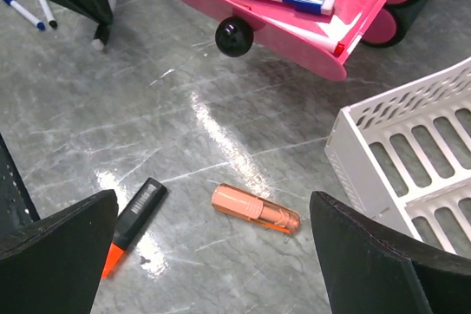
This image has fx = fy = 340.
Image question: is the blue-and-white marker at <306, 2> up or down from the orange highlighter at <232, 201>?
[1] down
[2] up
[2]
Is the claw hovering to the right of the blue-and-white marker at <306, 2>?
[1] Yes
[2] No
[2]
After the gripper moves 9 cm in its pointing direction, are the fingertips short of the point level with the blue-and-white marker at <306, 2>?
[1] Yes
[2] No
[1]
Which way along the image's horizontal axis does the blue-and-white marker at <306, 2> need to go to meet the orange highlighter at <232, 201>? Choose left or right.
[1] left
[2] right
[1]
